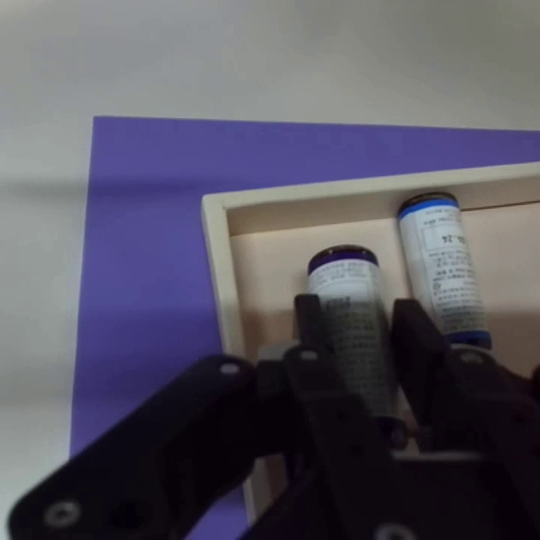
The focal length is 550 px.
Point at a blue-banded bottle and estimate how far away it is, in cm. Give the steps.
Position in the image: (442, 263)
Endpoints: (411, 282), (473, 267)
Size in pixels = √((473 − 411)² + (282 − 267)²) = 64 px
True size ≈ 2.3 cm
Depth = focal length × true size / size in pixels = 550 × 2.3 / 64 = 19.8 cm
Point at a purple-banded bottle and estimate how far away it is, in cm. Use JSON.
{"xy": [352, 331], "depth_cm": 17.1}
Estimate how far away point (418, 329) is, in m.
0.146
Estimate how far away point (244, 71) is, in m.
0.259
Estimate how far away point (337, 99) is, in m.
0.260
